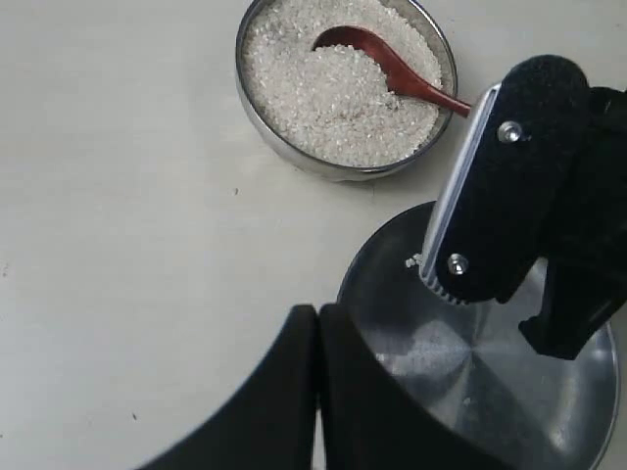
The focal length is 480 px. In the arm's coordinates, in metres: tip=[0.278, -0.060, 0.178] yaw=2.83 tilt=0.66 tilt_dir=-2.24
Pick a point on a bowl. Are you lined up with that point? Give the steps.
Bowl: at (295, 158)
Where the gripper would land if lowered straight down: (234, 339)
Error right in the image ≈ 0.024 m
Error up in the image ≈ 0.099 m
Image right, in the arm's axes = (cos(yaw), sin(yaw)) = (cos(2.83), sin(2.83)) = (-0.952, 0.307)
Image up, in the arm's axes = (-sin(yaw), cos(yaw)) = (-0.307, -0.952)
Move = error right × image right + error up × image up = 0.024 × (-0.952, 0.307) + 0.099 × (-0.307, -0.952) = (-0.053, -0.087) m
Goal = tip + move = (0.278, -0.060) + (-0.053, -0.087) = (0.225, -0.147) m
Distance to move = √((-0.053)² + (-0.087)²) = 0.102 m
Lined up (within 0.02 m)? 0.102 ≥ 0.02, so no
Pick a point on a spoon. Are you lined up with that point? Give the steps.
Spoon: at (377, 54)
Where the gripper would land if lowered straight down: (234, 339)
Error right in the image ≈ 0.076 m
Error up in the image ≈ 0.175 m
Image right, in the arm's axes = (cos(yaw), sin(yaw)) = (cos(2.83), sin(2.83)) = (-0.952, 0.307)
Image up, in the arm's axes = (-sin(yaw), cos(yaw)) = (-0.307, -0.952)
Move = error right × image right + error up × image up = 0.076 × (-0.952, 0.307) + 0.175 × (-0.307, -0.952) = (-0.126, -0.143) m
Goal = tip + move = (0.278, -0.060) + (-0.126, -0.143) = (0.152, -0.203) m
Distance to move = √((-0.126)² + (-0.143)²) = 0.191 m
Lined up (within 0.02 m)? 0.191 ≥ 0.02, so no
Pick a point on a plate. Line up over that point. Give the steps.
Plate: at (480, 401)
Where the gripper would land if lowered straight down: (234, 339)
Error right in the image ≈ 0.159 m
Error up in the image ≈ -0.038 m
Image right, in the arm's axes = (cos(yaw), sin(yaw)) = (cos(2.83), sin(2.83)) = (-0.952, 0.307)
Image up, in the arm's axes = (-sin(yaw), cos(yaw)) = (-0.307, -0.952)
Move = error right × image right + error up × image up = 0.159 × (-0.952, 0.307) + (-0.038) × (-0.307, -0.952) = (-0.140, 0.085) m
Goal = tip + move = (0.278, -0.060) + (-0.140, 0.085) = (0.138, 0.025) m
Distance to move = √((-0.140)² + 0.085²) = 0.164 m
Lined up before moving (within 0.02 m)? 0.164 ≥ 0.02, so no
